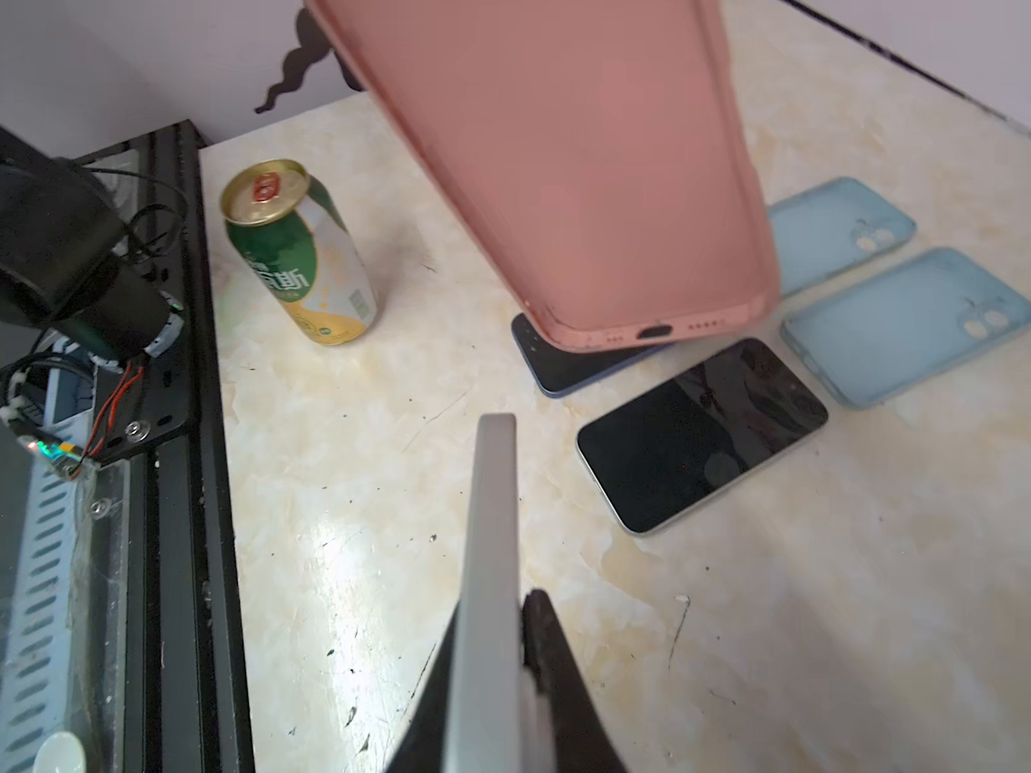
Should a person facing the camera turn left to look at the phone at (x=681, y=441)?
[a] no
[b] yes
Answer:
[b] yes
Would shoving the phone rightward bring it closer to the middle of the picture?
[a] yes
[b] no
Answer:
[b] no
